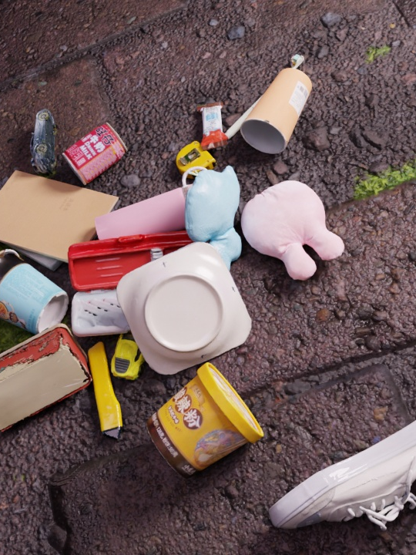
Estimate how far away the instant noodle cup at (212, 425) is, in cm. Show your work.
Opposite edges: (161, 454), (239, 395)
Actual span ≈ 12.8 cm
Span in the image = sqrt((239 - 161)^2 + (454 - 395)^2) = 98 px
Focal length ≈ 710 px
Depth = focal length * actual span / span in the image = 710 * 12.8 / 98 = 92.7 cm
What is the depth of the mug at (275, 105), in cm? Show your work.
Opposite edges: (305, 73), (255, 149)
Actual span ≈ 14.3 cm
Span in the image = sqrt((305 - 255)^2 + (149 - 73)^2) = 91 px
Depth = focal length * actual span / span in the image = 710 * 14.3 / 91 = 111.6 cm
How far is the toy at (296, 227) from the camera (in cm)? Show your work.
Opposite edges: (255, 195), (313, 275)
Actual span ≈ 14.4 cm
Span in the image = sqrt((313 - 255)^2 + (275 - 195)^2) = 99 px
Depth = focal length * actual span / span in the image = 710 * 14.4 / 99 = 103.3 cm
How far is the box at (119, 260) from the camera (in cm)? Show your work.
Opposite edges: (70, 245), (186, 245)
Actual span ≈ 17.3 cm
Span in the image = 186 - 70 = 116 px
Depth = focal length * actual span / span in the image = 710 * 17.3 / 116 = 105.9 cm
